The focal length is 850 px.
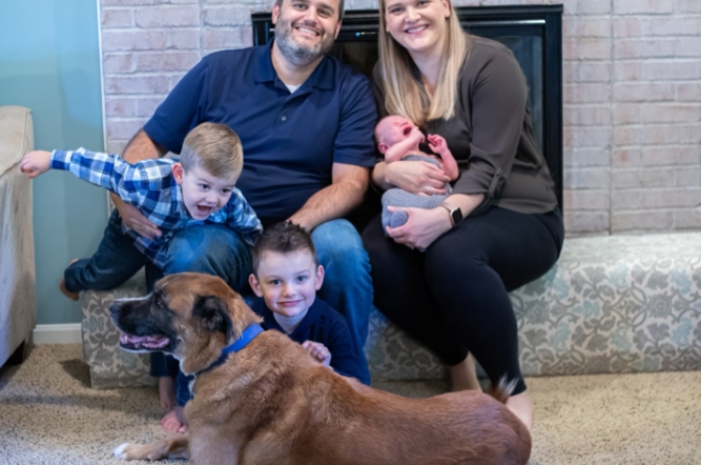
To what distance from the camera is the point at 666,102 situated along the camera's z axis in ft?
9.85

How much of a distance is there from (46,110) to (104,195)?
13.6 inches

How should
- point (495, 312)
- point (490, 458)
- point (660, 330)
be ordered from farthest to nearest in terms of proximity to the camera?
point (660, 330) > point (495, 312) > point (490, 458)

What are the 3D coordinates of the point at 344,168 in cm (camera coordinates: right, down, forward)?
(-2, -18, 245)

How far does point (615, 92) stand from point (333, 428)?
1860 mm

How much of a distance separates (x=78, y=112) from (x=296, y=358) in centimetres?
158

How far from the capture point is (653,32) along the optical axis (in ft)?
9.70

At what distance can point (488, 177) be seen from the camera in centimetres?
229

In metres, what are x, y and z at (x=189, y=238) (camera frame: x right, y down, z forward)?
(-0.42, 0.01, 2.19)

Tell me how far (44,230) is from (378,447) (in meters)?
1.81

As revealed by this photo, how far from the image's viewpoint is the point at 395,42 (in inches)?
98.7

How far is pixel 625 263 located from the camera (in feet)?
8.45

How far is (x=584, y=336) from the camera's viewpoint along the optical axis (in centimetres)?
256

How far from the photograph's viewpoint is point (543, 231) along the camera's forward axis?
2.38 metres

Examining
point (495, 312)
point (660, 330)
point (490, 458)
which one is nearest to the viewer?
point (490, 458)

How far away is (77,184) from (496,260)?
1555 mm

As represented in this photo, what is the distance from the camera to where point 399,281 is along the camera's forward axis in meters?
2.31

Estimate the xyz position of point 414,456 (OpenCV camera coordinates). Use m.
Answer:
(0.13, 0.44, 1.68)

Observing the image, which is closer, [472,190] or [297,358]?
[297,358]

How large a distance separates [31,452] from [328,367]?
2.73 ft

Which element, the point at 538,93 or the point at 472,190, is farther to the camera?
the point at 538,93

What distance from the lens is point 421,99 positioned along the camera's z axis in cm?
248

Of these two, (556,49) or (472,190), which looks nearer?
(472,190)
